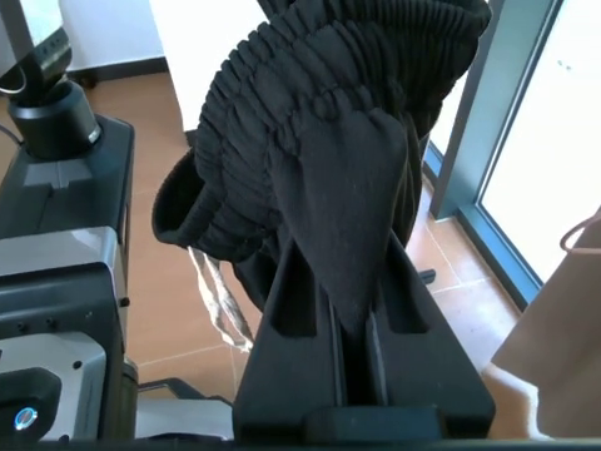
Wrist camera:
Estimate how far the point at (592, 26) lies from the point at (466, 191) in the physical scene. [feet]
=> roughly 2.2 ft
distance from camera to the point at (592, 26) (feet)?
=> roughly 3.1 ft
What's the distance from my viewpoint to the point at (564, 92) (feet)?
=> roughly 3.5 ft
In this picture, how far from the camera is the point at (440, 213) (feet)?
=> roughly 5.2 ft
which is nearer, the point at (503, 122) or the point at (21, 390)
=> the point at (21, 390)
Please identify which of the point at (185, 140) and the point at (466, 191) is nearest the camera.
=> the point at (466, 191)
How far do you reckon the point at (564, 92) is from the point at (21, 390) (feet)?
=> roughly 4.2 ft
